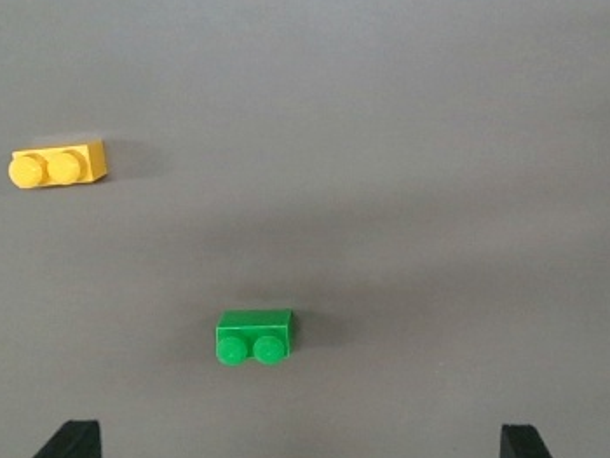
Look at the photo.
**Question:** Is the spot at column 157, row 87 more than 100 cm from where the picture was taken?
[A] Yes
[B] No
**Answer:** B

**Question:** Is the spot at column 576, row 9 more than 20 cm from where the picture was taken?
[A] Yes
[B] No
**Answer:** A

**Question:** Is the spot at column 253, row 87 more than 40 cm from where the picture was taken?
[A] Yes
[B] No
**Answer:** A

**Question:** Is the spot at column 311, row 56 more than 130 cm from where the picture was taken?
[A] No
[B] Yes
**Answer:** A

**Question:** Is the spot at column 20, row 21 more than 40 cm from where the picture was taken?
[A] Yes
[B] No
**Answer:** A

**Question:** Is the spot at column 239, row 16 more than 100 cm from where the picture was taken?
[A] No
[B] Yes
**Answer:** A

